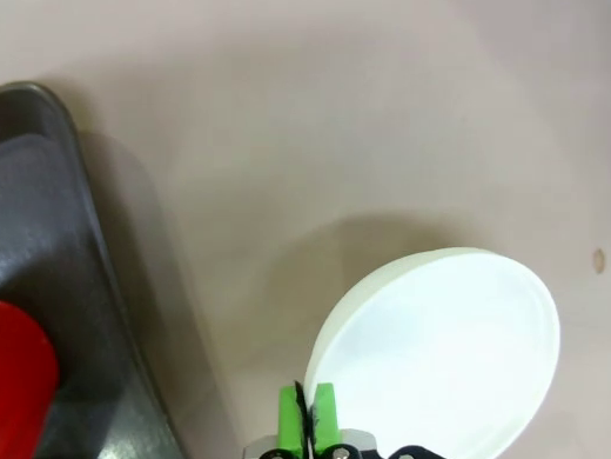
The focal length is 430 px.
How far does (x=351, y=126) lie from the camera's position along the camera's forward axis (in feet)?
0.57

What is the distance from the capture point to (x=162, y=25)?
0.15 meters

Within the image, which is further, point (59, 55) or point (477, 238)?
point (477, 238)

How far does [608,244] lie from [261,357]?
0.22 meters

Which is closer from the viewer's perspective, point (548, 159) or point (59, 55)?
point (59, 55)

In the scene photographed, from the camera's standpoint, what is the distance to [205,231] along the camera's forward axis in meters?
0.17

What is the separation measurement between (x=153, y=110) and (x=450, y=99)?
128 mm

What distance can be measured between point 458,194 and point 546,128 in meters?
0.07

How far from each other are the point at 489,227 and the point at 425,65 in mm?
85

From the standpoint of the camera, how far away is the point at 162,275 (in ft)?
0.56

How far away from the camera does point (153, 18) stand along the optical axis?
0.15 metres

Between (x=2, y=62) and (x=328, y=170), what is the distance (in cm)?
14.9

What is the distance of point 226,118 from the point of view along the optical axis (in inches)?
6.46

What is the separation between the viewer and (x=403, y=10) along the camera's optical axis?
16.6 centimetres

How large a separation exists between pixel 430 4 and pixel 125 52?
0.434 feet

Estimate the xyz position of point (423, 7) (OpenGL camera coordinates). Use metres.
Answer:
(0.053, 0.098, -0.168)

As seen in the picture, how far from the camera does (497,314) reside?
0.15 metres

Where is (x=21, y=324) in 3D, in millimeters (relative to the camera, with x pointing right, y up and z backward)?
(-125, -41, -156)

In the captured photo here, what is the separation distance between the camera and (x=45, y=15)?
13.9 cm

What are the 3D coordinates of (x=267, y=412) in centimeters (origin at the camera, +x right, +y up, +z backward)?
(-1.8, -8.9, -19.3)
